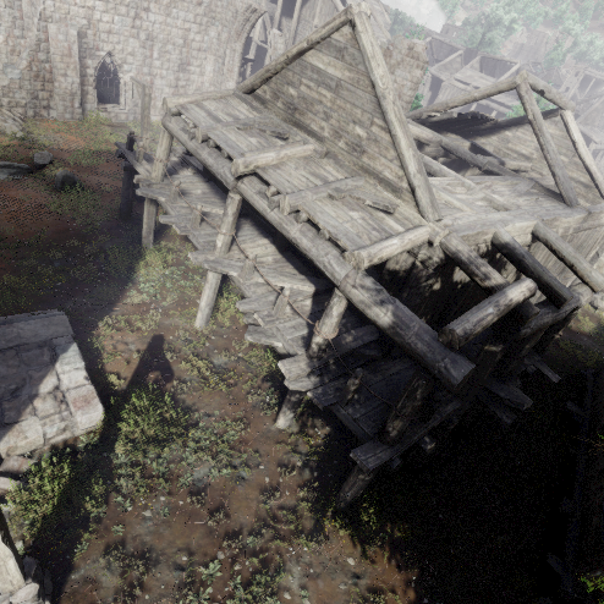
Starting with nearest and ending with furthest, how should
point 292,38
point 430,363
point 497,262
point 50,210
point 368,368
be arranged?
point 430,363
point 368,368
point 497,262
point 50,210
point 292,38

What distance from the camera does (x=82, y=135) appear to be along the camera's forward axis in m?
22.3

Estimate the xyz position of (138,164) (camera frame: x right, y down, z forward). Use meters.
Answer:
(-5.78, -4.85, 13.94)

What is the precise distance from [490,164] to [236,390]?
1396 cm

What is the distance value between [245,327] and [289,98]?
714 cm

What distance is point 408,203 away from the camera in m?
9.10

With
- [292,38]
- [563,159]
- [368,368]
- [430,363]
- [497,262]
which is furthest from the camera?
[292,38]

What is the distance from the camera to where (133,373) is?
10523 mm

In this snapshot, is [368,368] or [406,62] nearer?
[368,368]

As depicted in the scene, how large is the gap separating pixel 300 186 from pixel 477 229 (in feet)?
14.2

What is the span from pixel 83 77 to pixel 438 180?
73.2 feet

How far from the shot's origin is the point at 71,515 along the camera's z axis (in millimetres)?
7557

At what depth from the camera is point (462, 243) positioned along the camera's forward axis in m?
8.50

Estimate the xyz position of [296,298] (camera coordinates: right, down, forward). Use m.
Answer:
(-0.15, -0.07, 10.36)

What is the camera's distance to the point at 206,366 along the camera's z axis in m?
11.3

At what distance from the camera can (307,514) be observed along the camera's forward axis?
8644 mm

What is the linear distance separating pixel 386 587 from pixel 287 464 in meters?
3.24

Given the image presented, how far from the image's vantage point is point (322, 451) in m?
9.97

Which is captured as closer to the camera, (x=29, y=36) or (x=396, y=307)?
(x=396, y=307)

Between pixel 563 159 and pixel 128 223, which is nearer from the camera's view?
pixel 128 223

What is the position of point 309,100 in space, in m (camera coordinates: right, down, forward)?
(0.21, -5.54, 10.96)

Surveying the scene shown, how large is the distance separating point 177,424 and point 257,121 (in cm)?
881

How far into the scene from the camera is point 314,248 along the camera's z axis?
27.5 feet
